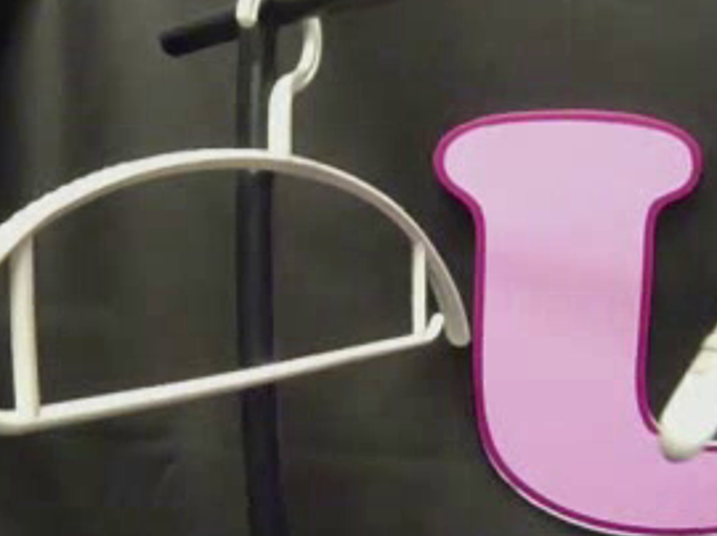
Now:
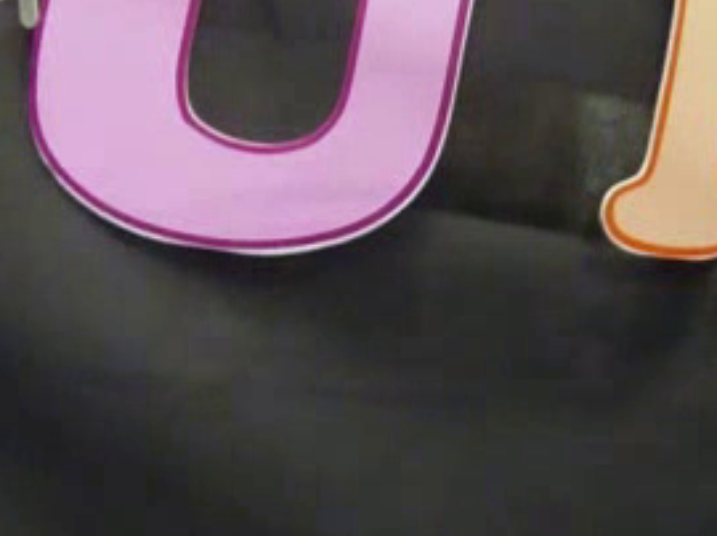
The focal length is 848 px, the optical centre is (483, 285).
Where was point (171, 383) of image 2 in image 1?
out of view
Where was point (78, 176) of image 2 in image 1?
[544, 491]
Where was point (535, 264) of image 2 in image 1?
out of view
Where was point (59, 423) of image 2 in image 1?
out of view
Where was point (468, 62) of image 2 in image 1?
out of view
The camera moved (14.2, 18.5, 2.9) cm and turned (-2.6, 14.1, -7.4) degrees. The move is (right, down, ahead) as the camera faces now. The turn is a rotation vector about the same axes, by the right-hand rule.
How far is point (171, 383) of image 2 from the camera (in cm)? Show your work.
Same point in image 1: out of view, so can't triangulate
Depth by eye ≈ 47.4 cm
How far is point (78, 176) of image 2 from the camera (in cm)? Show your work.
Same point in image 1: (544, 491)
Lens distortion: too large to triangulate
Depth by eye ≈ 45.1 cm
